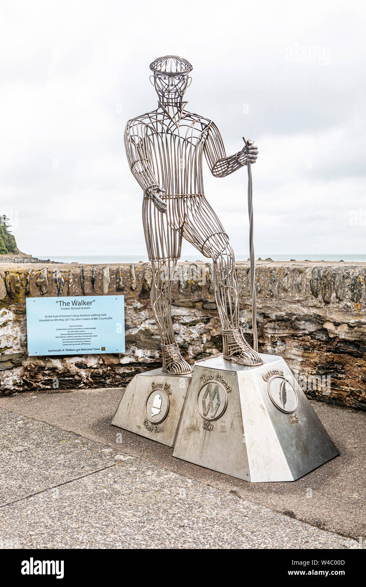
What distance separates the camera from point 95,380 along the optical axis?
4918 millimetres

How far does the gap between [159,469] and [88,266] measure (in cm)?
251

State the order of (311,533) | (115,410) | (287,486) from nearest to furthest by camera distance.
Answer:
(311,533) → (287,486) → (115,410)

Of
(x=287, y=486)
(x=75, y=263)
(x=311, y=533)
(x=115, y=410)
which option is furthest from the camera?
(x=75, y=263)

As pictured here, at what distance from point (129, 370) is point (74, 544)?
110 inches

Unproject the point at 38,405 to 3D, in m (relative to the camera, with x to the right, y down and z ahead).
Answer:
(-1.36, 1.06, 4.39)

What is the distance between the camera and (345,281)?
13.3 feet

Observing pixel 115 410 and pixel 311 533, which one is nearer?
pixel 311 533

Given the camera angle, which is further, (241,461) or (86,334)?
(86,334)

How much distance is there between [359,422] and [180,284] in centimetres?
209

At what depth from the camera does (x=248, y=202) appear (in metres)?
3.47

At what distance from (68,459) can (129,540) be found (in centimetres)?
111

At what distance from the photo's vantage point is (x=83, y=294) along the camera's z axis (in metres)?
4.77

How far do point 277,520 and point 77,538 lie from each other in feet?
3.23

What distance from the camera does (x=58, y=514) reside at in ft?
7.95

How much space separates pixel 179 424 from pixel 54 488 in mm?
1010

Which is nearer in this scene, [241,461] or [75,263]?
[241,461]

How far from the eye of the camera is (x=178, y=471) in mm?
2982

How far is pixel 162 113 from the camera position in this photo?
3.62 m

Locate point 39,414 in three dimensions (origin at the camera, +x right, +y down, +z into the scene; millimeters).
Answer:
(-1274, 1076, 4113)

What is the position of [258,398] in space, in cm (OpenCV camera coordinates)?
(49, 69, 303)

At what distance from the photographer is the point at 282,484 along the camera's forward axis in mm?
2797

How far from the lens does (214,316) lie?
4770 millimetres
